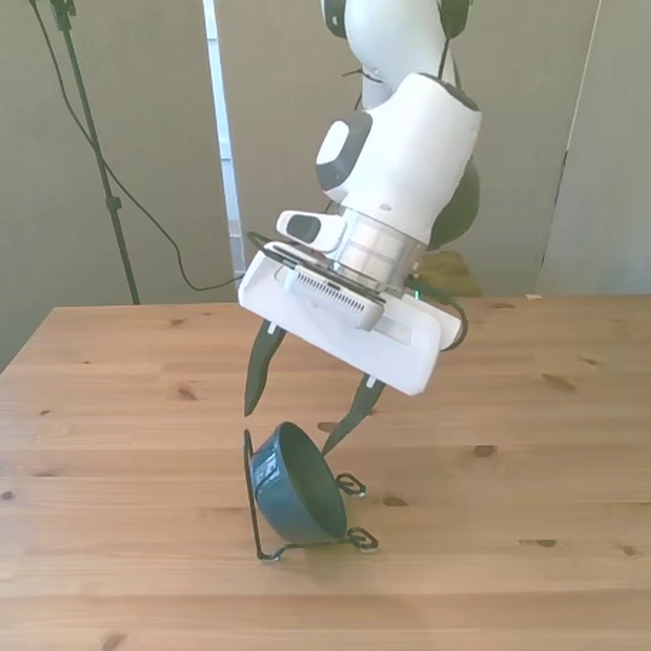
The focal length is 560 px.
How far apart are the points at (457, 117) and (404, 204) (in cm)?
8.0
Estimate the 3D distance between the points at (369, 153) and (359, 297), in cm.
12.5
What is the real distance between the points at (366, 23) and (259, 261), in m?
0.327
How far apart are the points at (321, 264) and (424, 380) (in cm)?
13.8
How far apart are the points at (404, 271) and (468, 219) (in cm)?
14.0
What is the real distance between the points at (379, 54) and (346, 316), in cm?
34.5
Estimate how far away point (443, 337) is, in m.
0.488
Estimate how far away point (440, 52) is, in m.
0.639
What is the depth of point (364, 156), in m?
0.492
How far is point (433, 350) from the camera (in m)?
0.489
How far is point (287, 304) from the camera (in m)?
0.529
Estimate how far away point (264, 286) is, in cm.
53.5
